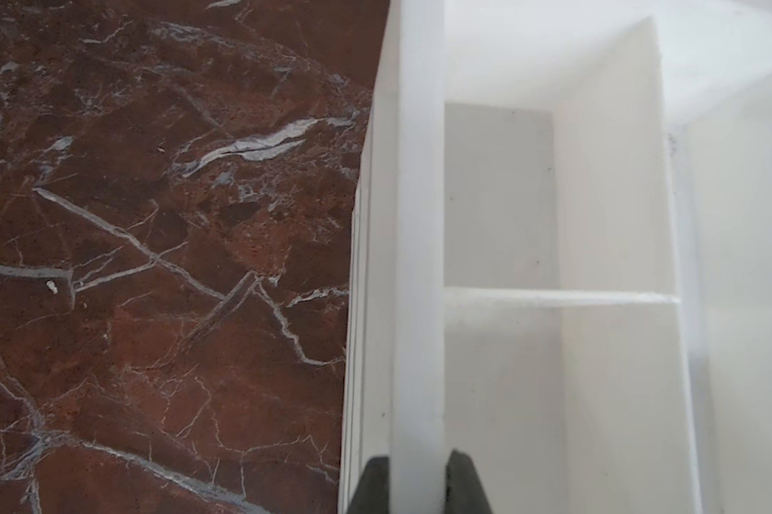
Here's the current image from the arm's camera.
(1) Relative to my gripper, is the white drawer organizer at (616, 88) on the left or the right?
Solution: right
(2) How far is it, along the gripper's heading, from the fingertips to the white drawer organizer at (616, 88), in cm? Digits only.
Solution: 7
